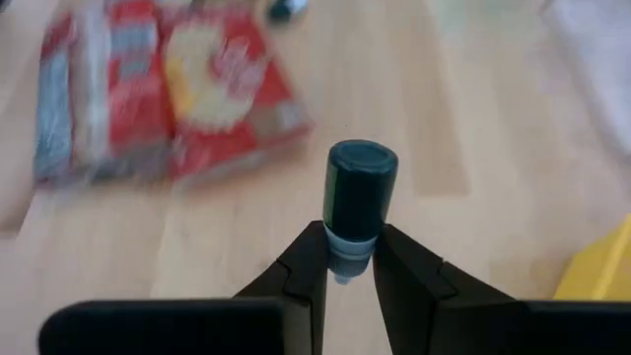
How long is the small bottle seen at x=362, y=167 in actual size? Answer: Along its longest axis, the small bottle seen at x=362, y=167 measures 4.3 cm.
